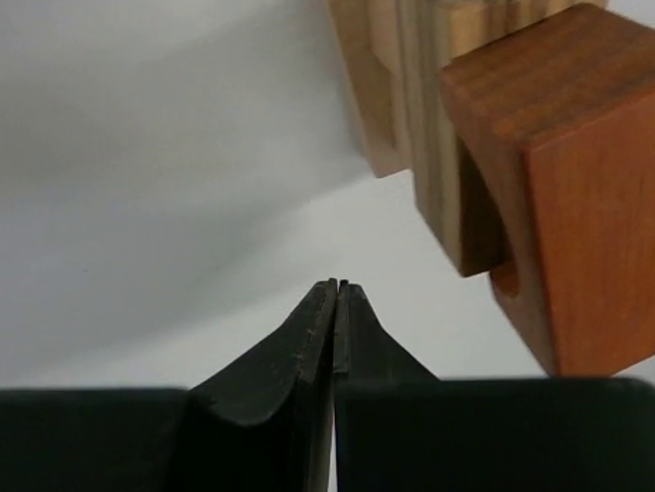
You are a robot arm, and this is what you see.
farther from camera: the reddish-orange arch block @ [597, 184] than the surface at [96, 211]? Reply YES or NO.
NO
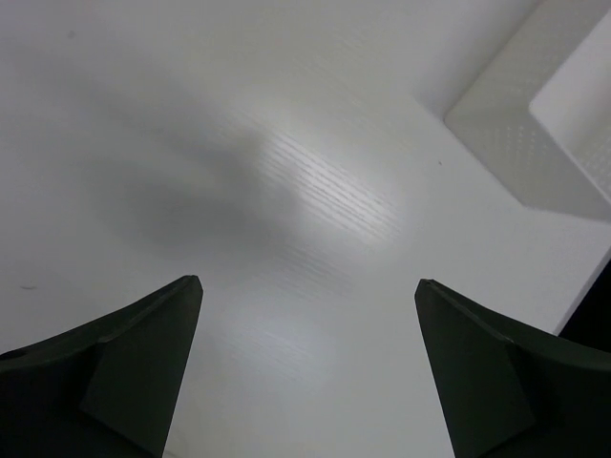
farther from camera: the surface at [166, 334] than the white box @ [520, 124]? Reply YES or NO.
NO
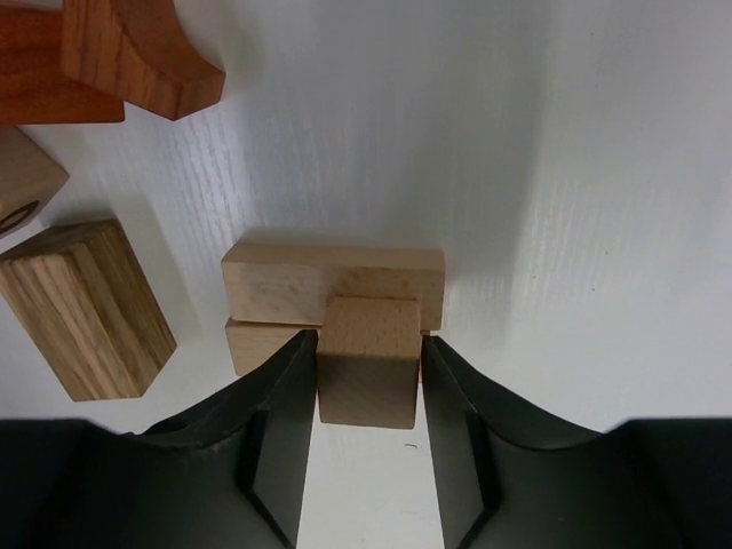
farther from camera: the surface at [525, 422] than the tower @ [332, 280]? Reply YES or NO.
NO
